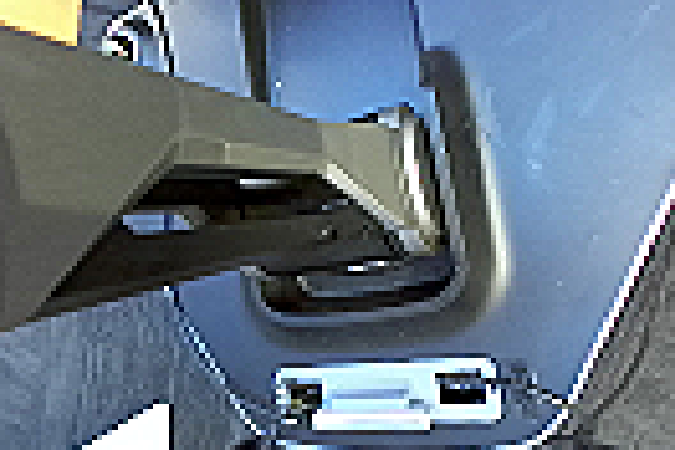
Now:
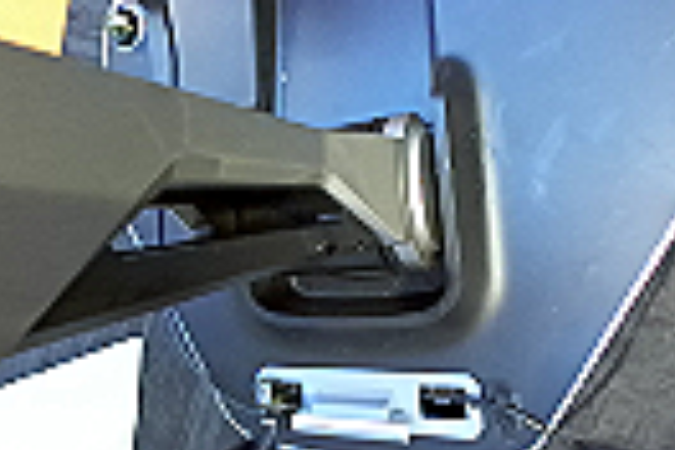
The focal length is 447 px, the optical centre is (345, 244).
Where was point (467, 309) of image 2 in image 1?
[476, 291]
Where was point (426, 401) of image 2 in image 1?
[445, 388]
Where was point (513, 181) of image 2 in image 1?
[510, 162]
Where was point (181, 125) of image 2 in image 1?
[186, 114]
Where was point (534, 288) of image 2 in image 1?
[540, 265]
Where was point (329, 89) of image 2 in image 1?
[323, 92]
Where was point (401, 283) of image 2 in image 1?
[409, 274]
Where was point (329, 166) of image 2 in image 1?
[326, 153]
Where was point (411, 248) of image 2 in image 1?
[416, 235]
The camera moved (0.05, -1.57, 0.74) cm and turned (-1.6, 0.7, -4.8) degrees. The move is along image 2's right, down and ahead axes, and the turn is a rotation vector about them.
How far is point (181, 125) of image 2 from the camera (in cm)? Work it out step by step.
Same point in image 1: (186, 114)
Lens distortion: small
Without the rotation = (186, 114) rotated by (1.6, -0.7, 4.8) degrees = (191, 86)
Parallax in y = 86 − 125 = -39 px
Pixels from centre = 86 − 244 = -158 px
Depth = (focal length × move down − pixels from centre × move ahead) ÷ parallax = (447 × (-1.57) − (-158) × 0.74) ÷ (-39) = (-701.79 − (-116.92)) ÷ (-39) = -584.87 ÷ (-39) = 15.0 cm
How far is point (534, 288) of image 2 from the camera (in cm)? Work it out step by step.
Same point in image 1: (540, 265)
Lens distortion: small
Without the rotation = (540, 265) rotated by (1.6, -0.7, 4.8) degrees = (531, 268)
Parallax in y = 268 − 288 = -20 px
Pixels from centre = 268 − 244 = 24 px
Depth = (focal length × move down − pixels from centre × move ahead) ÷ parallax = (447 × (-1.57) − 24 × 0.74) ÷ (-20) = (-701.79 − 17.76) ÷ (-20) = -719.55 ÷ (-20) = 36.0 cm
